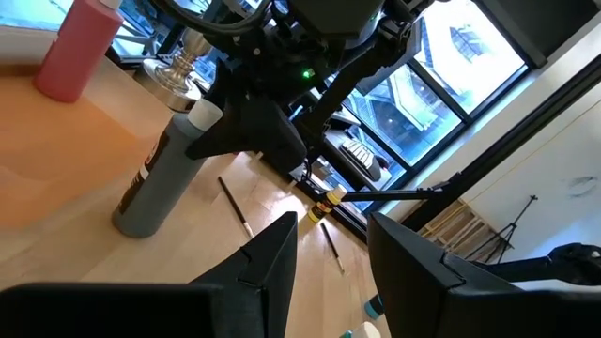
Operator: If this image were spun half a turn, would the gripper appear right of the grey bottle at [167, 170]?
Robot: No
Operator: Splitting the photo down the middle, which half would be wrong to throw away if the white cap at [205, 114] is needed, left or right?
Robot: Left
